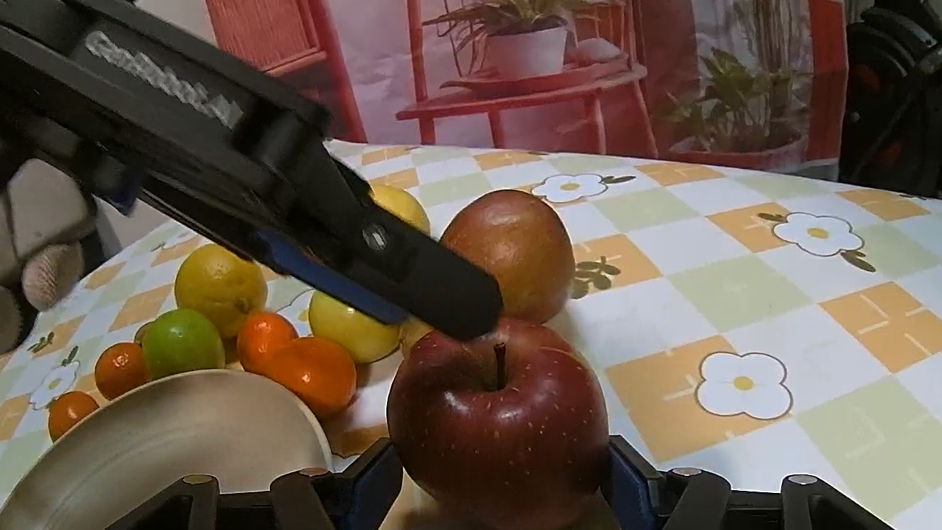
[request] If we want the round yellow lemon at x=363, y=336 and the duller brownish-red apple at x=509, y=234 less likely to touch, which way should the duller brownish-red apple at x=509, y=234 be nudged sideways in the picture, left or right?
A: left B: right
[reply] B
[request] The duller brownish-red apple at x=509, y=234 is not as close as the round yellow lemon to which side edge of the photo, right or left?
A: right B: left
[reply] B
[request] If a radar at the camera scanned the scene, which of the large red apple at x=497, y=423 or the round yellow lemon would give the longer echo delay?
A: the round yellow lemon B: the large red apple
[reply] A
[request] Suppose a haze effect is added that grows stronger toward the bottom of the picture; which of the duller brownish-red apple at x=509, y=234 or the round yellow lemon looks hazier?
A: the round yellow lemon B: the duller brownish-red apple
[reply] A
